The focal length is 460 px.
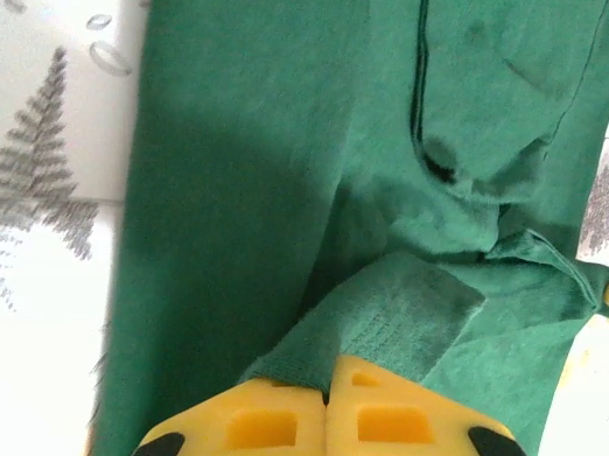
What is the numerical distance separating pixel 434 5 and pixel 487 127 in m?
0.057

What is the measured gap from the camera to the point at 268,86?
0.123 meters

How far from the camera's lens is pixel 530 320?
0.794ft

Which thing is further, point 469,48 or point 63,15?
point 469,48

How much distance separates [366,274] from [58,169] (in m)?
0.088

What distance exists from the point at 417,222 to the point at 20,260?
13.0 centimetres

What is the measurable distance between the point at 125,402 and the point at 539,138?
0.686 ft

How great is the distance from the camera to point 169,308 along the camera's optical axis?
127mm

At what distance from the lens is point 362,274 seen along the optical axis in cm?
14.1

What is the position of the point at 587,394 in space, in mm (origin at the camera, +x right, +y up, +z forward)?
(280, -165, 444)

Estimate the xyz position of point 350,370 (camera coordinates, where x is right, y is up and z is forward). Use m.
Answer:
(0.008, -0.026, 0.084)

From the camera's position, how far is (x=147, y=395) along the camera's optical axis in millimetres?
131

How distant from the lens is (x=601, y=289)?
0.261 metres

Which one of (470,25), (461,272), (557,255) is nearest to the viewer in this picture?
(470,25)

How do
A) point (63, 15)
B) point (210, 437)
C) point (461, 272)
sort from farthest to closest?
point (461, 272), point (63, 15), point (210, 437)

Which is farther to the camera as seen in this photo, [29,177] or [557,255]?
[557,255]

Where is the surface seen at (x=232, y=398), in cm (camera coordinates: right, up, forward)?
(-1.2, -2.7, 7.4)

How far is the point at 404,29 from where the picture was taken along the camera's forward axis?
151mm

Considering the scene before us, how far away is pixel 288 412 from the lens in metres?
0.071

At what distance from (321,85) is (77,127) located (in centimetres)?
6.6

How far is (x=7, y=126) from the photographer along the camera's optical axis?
3.82 inches

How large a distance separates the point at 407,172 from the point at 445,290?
4.7 centimetres

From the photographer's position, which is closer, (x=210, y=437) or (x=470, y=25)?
(x=210, y=437)
